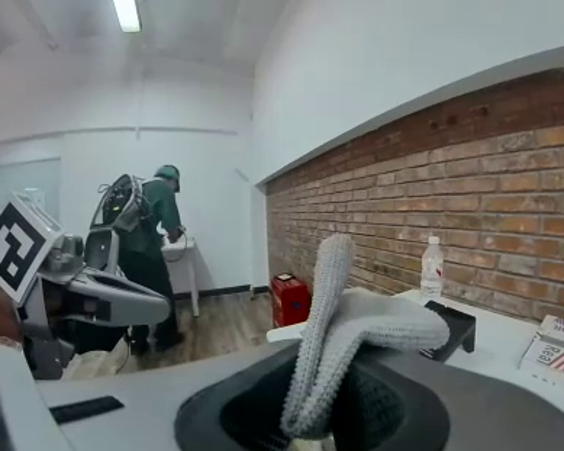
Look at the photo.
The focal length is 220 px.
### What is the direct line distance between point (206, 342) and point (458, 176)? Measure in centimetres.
approximately 207.0cm

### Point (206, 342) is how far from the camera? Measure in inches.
approximately 68.7in

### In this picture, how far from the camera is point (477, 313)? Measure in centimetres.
approximately 47.0cm

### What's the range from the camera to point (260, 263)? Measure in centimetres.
approximately 293.0cm

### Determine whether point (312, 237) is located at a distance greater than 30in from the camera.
yes

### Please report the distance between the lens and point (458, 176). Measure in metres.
approximately 0.574m

